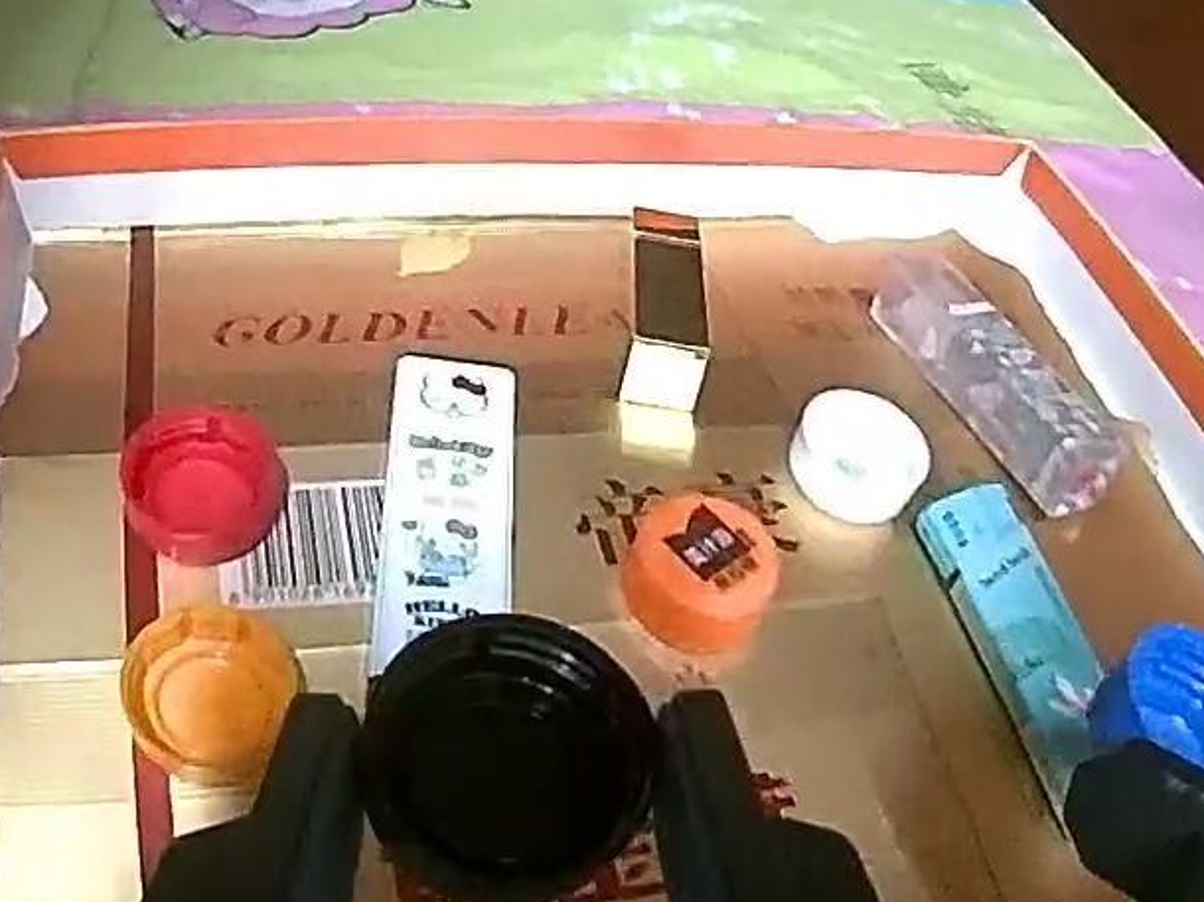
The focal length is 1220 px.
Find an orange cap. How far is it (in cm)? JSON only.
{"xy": [697, 581], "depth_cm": 22.6}
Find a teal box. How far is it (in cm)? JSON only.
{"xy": [981, 553], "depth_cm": 24.4}
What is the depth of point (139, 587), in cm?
21.9
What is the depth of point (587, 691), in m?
0.12
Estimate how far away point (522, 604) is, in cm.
22.9
